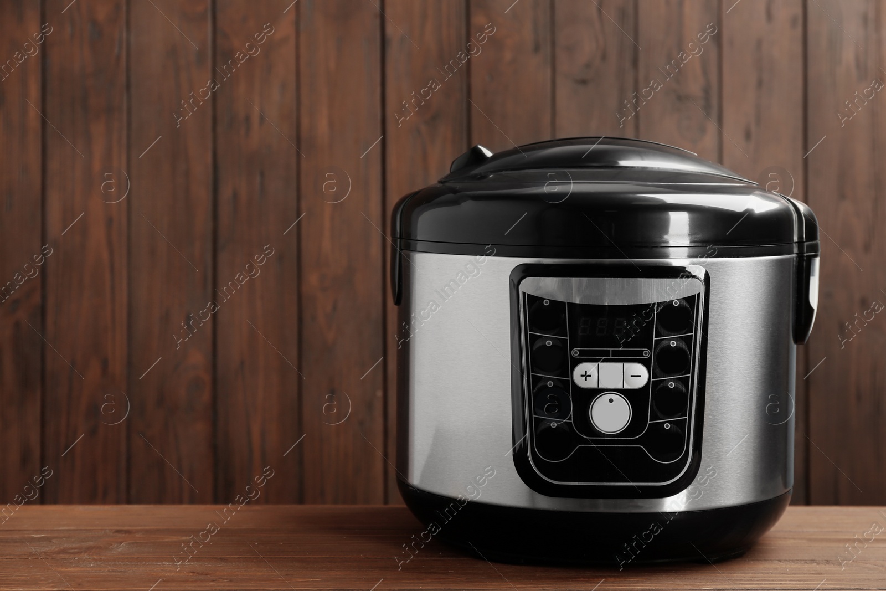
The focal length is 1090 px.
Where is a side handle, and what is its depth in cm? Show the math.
Pixel: (805, 296)
Edges: (802, 344), (810, 253)
Size in the image = √((810 - 802)² + (344 - 253)²) = 91 px
Physical size ≈ 6.4 cm
Depth = focal length · physical size / size in the image = 1090 · 6.4 / 91 = 76.7 cm
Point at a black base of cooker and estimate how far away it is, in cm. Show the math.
Pixel: (592, 532)
Edges: (411, 510), (762, 534)
Size in the image = √((762 - 411)² + (534 - 510)²) = 352 px
Physical size ≈ 23.9 cm
Depth = focal length · physical size / size in the image = 1090 · 23.9 / 352 = 74.0 cm
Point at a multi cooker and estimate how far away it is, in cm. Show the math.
Pixel: (600, 354)
Edges: (543, 559), (653, 144)
Size in the image = √((653 - 543)² + (559 - 144)²) = 429 px
Physical size ≈ 28.8 cm
Depth = focal length · physical size / size in the image = 1090 · 28.8 / 429 = 73.2 cm
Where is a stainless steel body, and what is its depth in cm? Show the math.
Pixel: (483, 383)
Edges: (401, 376), (791, 390)
Size in the image = √((791 - 401)² + (390 - 376)²) = 390 px
Physical size ≈ 26.7 cm
Depth = focal length · physical size / size in the image = 1090 · 26.7 / 390 = 74.6 cm
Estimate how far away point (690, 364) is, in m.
0.73
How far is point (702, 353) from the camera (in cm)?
73.0
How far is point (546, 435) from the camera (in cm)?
72.9
